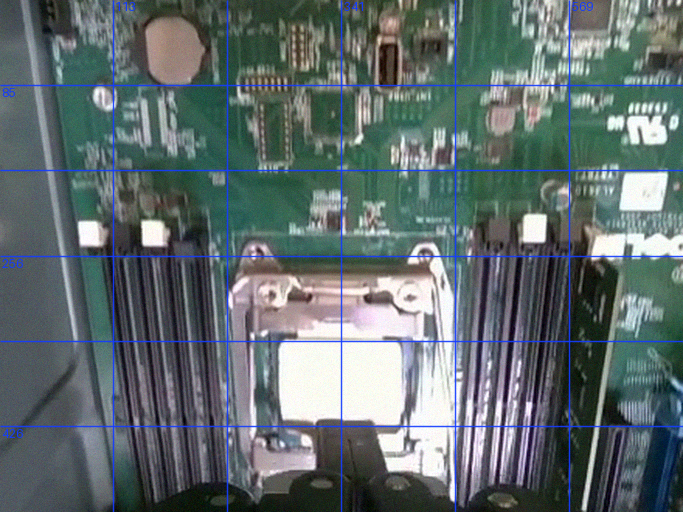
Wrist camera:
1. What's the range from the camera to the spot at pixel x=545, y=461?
roughly 23 cm
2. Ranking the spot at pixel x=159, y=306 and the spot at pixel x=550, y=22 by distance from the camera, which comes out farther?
the spot at pixel x=159, y=306
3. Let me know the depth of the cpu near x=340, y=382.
roughly 21 cm
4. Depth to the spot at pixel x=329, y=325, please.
roughly 21 cm
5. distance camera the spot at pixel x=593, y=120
roughly 19 cm
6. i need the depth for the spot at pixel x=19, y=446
roughly 18 cm
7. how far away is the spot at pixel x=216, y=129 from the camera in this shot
roughly 19 cm
